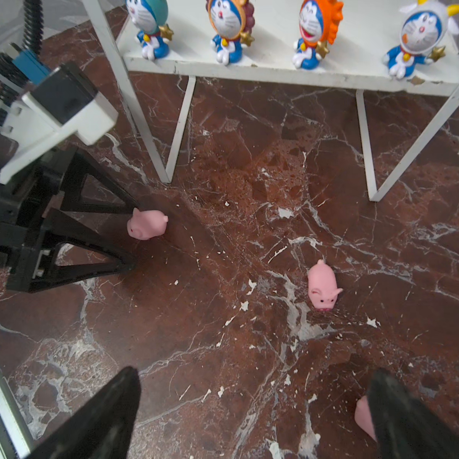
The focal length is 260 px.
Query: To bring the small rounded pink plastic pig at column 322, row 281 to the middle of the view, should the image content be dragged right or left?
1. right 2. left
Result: 2
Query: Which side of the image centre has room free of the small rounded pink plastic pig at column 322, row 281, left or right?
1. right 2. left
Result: 2
